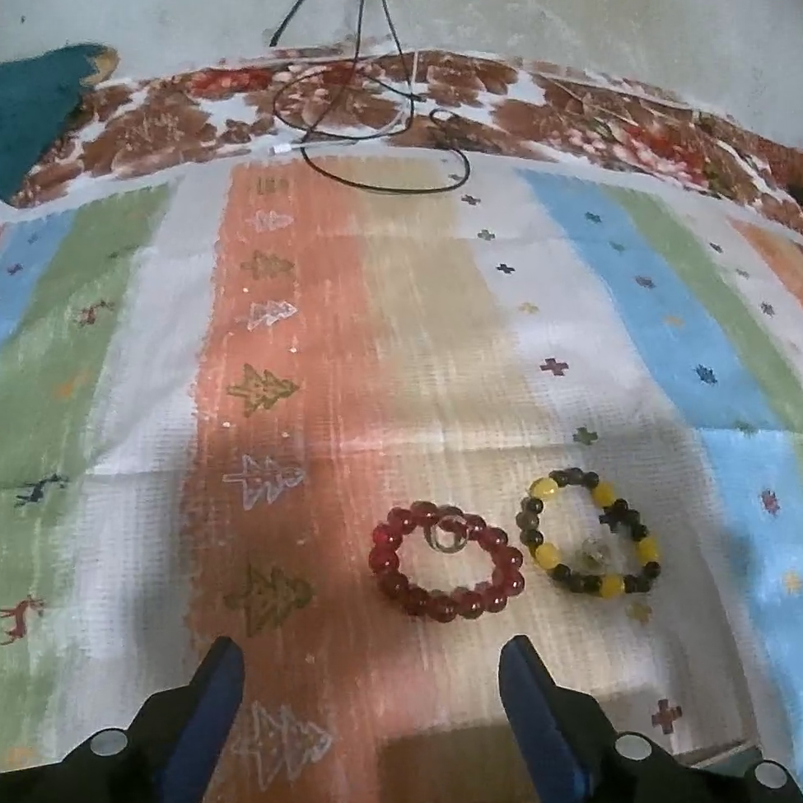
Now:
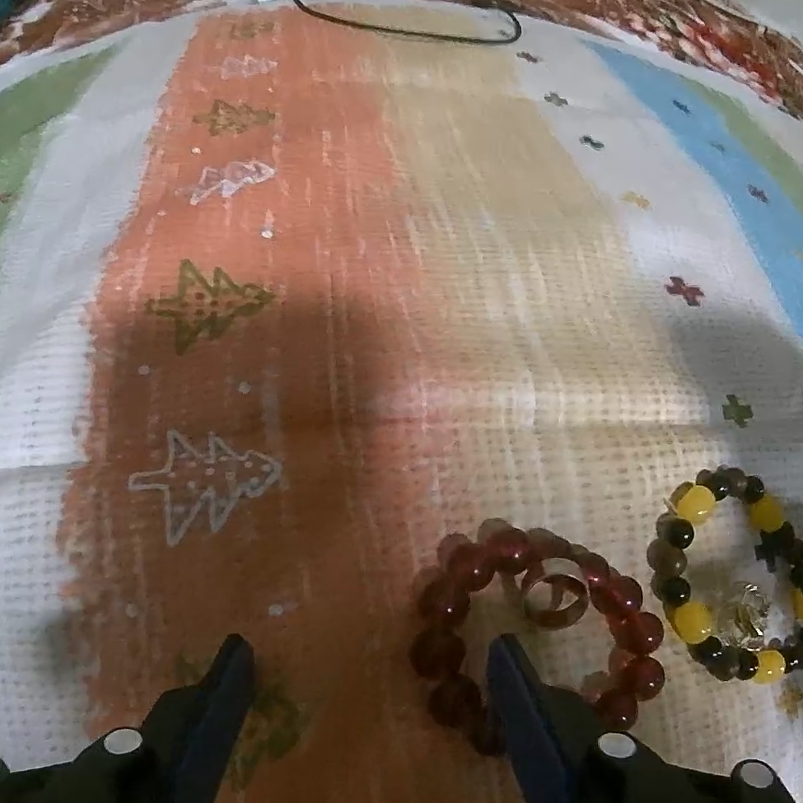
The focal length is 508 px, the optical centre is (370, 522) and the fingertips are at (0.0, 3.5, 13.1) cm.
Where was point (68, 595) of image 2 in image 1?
[184, 534]
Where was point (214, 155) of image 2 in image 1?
[258, 294]
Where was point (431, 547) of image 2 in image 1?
[384, 514]
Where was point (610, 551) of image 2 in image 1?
[490, 516]
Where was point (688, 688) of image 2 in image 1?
[549, 595]
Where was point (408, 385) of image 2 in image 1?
[372, 431]
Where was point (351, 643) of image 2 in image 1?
[340, 558]
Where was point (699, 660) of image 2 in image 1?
[555, 579]
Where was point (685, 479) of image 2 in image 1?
[540, 476]
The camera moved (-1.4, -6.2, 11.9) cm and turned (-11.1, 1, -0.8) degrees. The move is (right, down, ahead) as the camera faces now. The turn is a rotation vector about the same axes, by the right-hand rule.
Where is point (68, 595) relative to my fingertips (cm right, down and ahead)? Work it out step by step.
Same point in image 1: (184, 534)
Lens distortion: large, but it mostly cancels out here
Corrected for the turn = (184, 534) rotated by (11.1, -1, 0.8) degrees = (172, 432)
Parallax in y = 432 - 595 = -163 px
Pixels from centre = 432 - 522 = -90 px
Depth = (focal length * move down - pixels from centre * move ahead) / parallax = (508 * (-6.2) - (-90) * 11.9) / (-163) = (-3149.6 - (-1071)) / (-163) = -2078.6 / (-163) = 12.8 cm
Right of the camera ~ -8.8 cm
Down from the camera ~ 2.1 cm
From the fingertips = (right, down, depth) - fingertips = (-8.8, 2.1, 12.8) - (0.0, 3.5, 13.1) = (-8.8, -1.4, -0.3) cm
Between the fingers? no
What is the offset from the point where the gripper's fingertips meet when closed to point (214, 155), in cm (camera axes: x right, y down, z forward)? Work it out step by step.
Same point in image 1: (258, 294)
Lens distortion: too large to triangulate
Estimated depth ~ 17.5 cm
Right of the camera ~ -7.0 cm
Down from the camera ~ -16.4 cm
From the fingertips = (right, down, depth) - fingertips = (-7.0, -16.4, 17.5) - (0.0, 3.5, 13.1) = (-7.0, -19.9, 4.4) cm
Between the fingers? no
